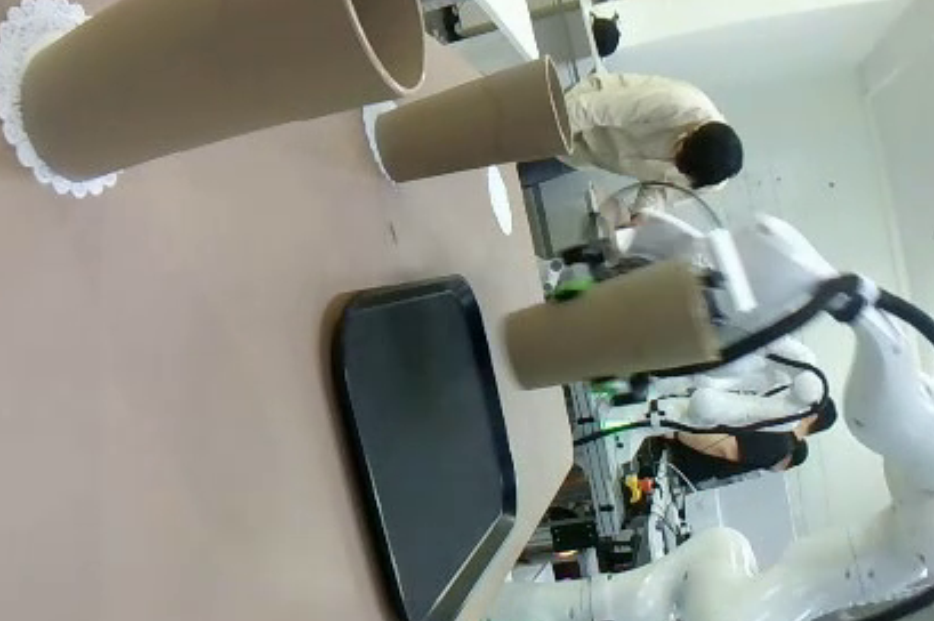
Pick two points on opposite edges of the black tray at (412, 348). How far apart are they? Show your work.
True size ≈ 27.3 cm
Edges: (394, 287), (462, 606)
Size in pixels = sqrt((462 - 394)^2 + (606 - 287)^2) = 326 px
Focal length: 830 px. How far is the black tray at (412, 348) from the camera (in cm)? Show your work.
Distance = focal length * true size / size in pixels = 830 * 27.3 / 326 = 69.5 cm
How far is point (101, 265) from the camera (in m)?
0.33
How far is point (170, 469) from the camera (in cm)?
36.3
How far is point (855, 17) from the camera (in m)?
3.57
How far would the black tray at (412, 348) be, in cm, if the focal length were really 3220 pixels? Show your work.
Distance = focal length * true size / size in pixels = 3220 * 27.3 / 326 = 269.7 cm
